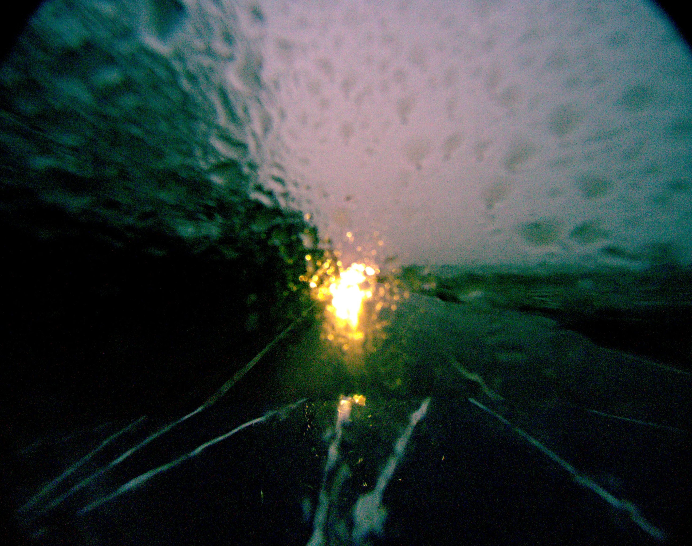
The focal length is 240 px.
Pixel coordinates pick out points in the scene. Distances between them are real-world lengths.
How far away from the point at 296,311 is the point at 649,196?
13.0 metres

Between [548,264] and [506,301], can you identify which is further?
[506,301]

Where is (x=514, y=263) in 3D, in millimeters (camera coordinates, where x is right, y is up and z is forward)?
(1632, 119, 2370)

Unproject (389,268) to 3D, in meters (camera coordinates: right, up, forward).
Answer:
(0.45, 0.07, 2.55)

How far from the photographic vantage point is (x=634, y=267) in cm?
783

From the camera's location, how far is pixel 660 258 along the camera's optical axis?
7360mm

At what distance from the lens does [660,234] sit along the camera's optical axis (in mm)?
7310

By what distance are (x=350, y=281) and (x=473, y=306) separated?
17.7m

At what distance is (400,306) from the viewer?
11791 millimetres

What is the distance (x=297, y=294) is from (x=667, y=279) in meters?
21.2

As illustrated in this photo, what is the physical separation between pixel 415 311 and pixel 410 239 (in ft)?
26.6

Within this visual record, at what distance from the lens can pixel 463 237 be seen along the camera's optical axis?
2339mm

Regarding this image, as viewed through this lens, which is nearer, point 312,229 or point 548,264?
point 548,264

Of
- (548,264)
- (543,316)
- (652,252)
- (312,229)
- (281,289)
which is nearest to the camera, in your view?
(548,264)

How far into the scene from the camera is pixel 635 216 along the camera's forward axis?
7.68m

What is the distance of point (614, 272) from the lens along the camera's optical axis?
8.15 metres

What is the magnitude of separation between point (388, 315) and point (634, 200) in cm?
854

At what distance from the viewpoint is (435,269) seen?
102 inches

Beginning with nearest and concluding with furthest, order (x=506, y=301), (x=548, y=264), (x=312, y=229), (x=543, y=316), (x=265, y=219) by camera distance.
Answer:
1. (x=548, y=264)
2. (x=543, y=316)
3. (x=265, y=219)
4. (x=506, y=301)
5. (x=312, y=229)

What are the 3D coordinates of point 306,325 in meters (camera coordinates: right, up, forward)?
(-1.35, -1.64, 8.11)

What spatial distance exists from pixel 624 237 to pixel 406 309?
7.60m

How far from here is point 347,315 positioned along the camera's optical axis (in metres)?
9.53

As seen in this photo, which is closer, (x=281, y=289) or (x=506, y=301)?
(x=506, y=301)
